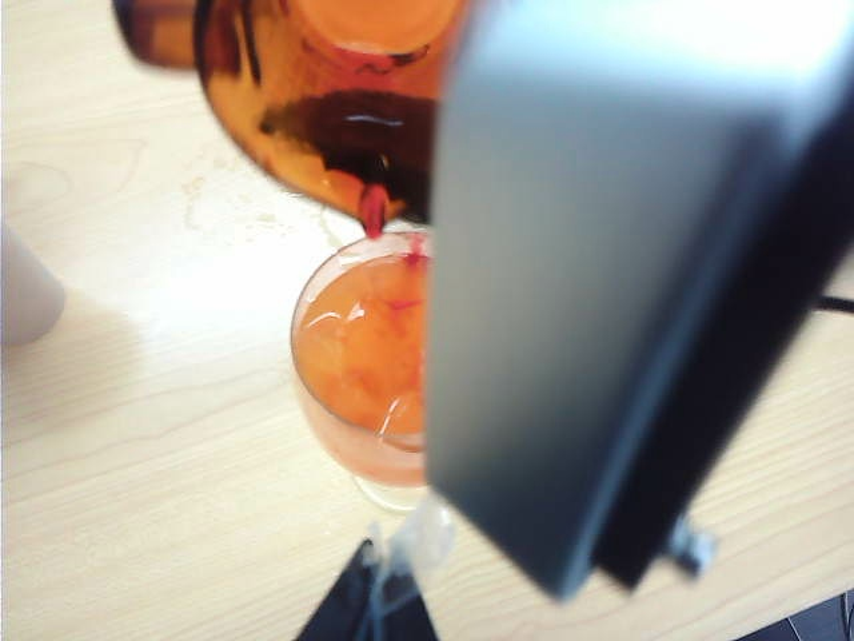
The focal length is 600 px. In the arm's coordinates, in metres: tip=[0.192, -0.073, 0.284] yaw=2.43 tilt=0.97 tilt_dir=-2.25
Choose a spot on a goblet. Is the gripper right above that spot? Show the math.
Goblet: pixel (360, 361)
Where the gripper would land: (433, 608)
Offset right in the picture ≈ -0.017 m
Offset up in the picture ≈ 0.063 m
Picture right, in the arm's axes = (cos(yaw), sin(yaw)) = (cos(2.43), sin(2.43)) = (-0.757, 0.653)
Picture up, in the arm's axes = (-sin(yaw), cos(yaw)) = (-0.653, -0.757)
Move = offset right * picture right + offset up * picture up = -0.017 * (-0.757, 0.653) + 0.063 * (-0.653, -0.757) = (-0.028, -0.059) m
Target = tip + move = (0.192, -0.073) + (-0.028, -0.059) = (0.164, -0.132) m
Distance to move = sqrt((-0.028)^2 + (-0.059)^2) = 0.065 m
Lined up (within 0.02 m)? 0.065 >= 0.02, so no
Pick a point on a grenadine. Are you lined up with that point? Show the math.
Grenadine: pixel (375, 210)
Where the gripper would land: (433, 608)
Offset right in the picture ≈ -0.006 m
Offset up in the picture ≈ 0.069 m
Picture right, in the arm's axes = (cos(yaw), sin(yaw)) = (cos(2.43), sin(2.43)) = (-0.757, 0.653)
Picture up, in the arm's axes = (-sin(yaw), cos(yaw)) = (-0.653, -0.757)
Move = offset right * picture right + offset up * picture up = -0.006 * (-0.757, 0.653) + 0.069 * (-0.653, -0.757) = (-0.041, -0.056) m
Target = tip + move = (0.192, -0.073) + (-0.041, -0.056) = (0.151, -0.129) m
Distance to move = sqrt((-0.041)^2 + (-0.056)^2) = 0.069 m
Lined up (within 0.02 m)? 0.069 >= 0.02, so no
